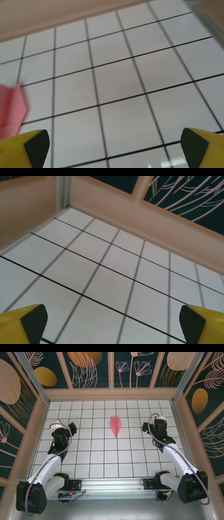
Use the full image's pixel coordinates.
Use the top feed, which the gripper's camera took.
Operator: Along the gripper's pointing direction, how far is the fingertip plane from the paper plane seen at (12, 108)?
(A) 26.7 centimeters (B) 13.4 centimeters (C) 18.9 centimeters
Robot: C
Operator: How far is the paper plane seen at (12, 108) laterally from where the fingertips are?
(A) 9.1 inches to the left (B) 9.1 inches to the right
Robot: A
